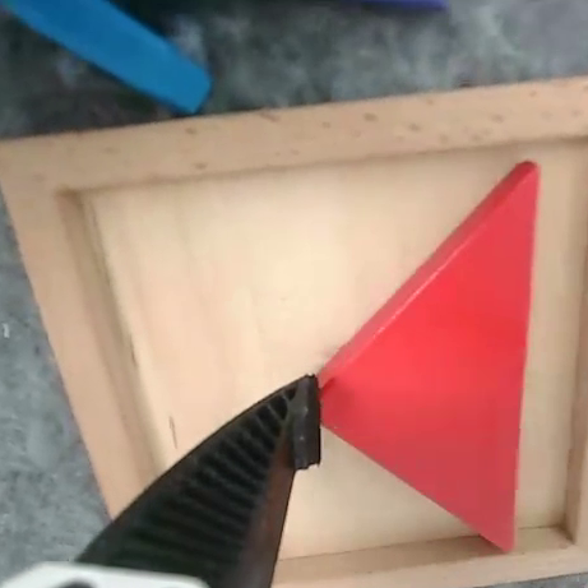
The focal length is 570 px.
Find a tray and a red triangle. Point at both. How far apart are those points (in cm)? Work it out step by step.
Tray: pixel (42, 255), depth ≈ 10.8 cm
Red triangle: pixel (450, 370), depth ≈ 12.0 cm
Offset in the image plane ≈ 8.1 cm
Depth offset = 12.0 − 10.8 = 1.2 cm
Straight-line distance = √(offset in the image plane² + depth offset²) = √(8.1² + 1.2²) = 8.2 cm
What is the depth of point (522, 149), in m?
0.112
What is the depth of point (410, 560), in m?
0.147
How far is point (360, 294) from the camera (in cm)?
12.2
